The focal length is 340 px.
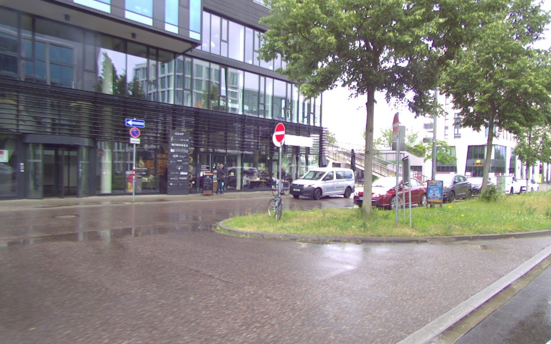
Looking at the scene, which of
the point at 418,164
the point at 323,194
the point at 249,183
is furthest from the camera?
the point at 418,164

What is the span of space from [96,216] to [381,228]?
855 cm

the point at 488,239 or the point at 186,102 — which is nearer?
the point at 488,239

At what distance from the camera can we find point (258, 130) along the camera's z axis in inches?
939

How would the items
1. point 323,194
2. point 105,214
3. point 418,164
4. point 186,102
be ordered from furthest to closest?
point 418,164 → point 186,102 → point 323,194 → point 105,214

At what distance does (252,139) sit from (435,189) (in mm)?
15718

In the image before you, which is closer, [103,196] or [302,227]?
[302,227]

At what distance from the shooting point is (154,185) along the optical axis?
19.3 metres

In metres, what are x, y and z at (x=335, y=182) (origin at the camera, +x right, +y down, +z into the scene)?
(3.59, 0.58, 20.15)

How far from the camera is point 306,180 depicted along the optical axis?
19357mm

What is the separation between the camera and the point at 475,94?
17.6 metres

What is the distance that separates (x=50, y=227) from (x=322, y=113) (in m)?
22.4

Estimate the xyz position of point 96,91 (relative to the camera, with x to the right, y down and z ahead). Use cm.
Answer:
(-869, -375, 1684)

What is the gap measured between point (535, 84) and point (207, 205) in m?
14.4

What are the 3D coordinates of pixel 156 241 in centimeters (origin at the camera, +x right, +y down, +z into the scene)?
(-669, 377, 1928)

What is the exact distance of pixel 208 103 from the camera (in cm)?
2450

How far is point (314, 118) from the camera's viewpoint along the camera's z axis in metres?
27.5

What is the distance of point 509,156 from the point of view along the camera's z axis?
61855 millimetres

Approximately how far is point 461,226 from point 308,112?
1957 cm

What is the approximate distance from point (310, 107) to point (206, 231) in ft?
66.1

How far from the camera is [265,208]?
470 inches

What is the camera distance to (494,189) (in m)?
15.9

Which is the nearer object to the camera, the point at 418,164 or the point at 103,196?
the point at 103,196
